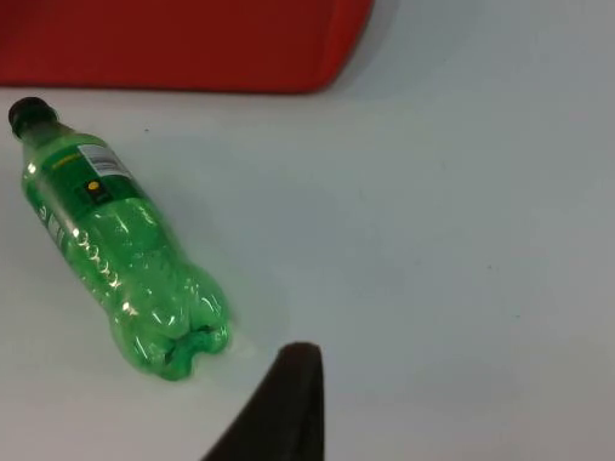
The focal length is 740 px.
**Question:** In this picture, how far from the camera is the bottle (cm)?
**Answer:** 40.3

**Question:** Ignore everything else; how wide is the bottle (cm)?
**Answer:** 5.7

